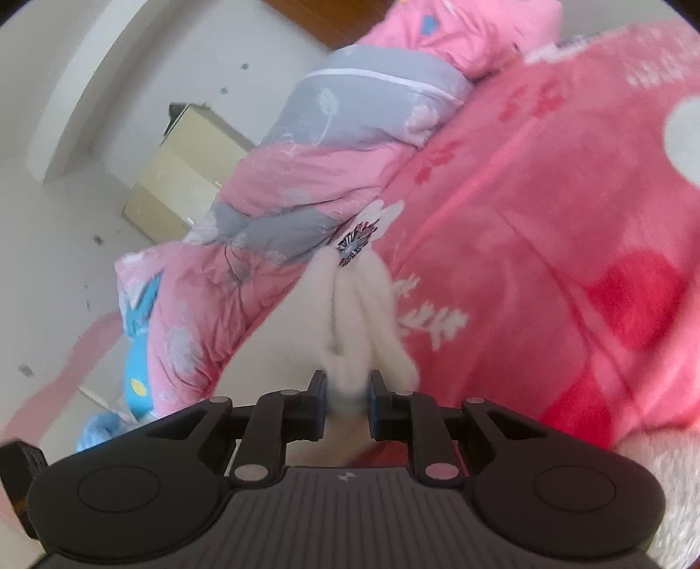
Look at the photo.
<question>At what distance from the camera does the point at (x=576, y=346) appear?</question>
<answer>roughly 108 millimetres</answer>
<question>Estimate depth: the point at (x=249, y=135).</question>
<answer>roughly 2184 millimetres</answer>
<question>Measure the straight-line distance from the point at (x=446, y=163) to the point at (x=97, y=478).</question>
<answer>roughly 484 millimetres</answer>
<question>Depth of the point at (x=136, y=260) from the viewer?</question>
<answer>roughly 874 millimetres</answer>
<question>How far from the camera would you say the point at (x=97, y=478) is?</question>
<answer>roughly 43 millimetres</answer>
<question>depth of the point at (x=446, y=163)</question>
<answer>roughly 423 millimetres</answer>
